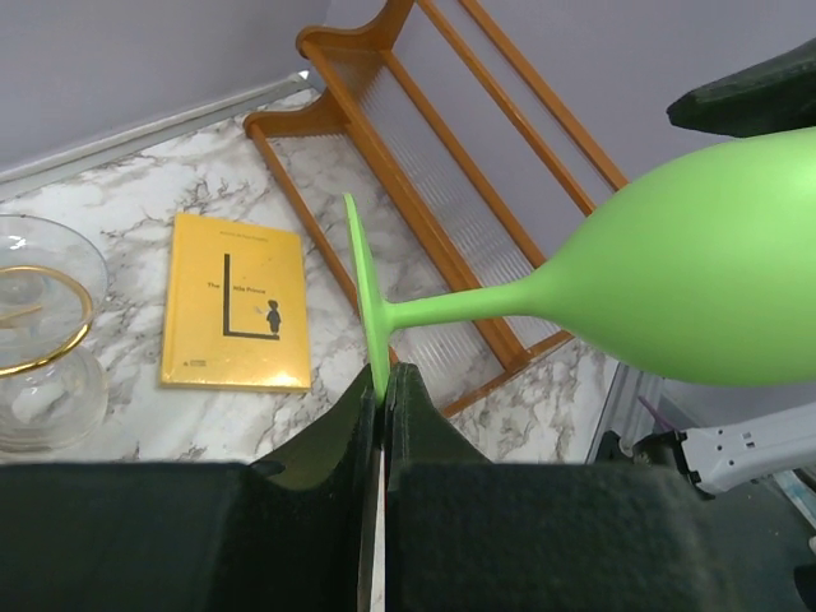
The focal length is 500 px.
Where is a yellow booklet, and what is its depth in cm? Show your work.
Pixel: (236, 324)
Endpoints: (167, 298), (305, 306)
Span in the image = √((305 - 167)² + (306 - 298)²) = 138 px
Physical span ≈ 14.7 cm
Depth = focal length · physical span / span in the image = 500 · 14.7 / 138 = 53.3 cm
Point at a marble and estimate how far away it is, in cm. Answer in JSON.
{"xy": [208, 171], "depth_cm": 64.7}
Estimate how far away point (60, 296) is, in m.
0.219
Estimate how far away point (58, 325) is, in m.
0.216
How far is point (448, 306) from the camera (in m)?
0.147
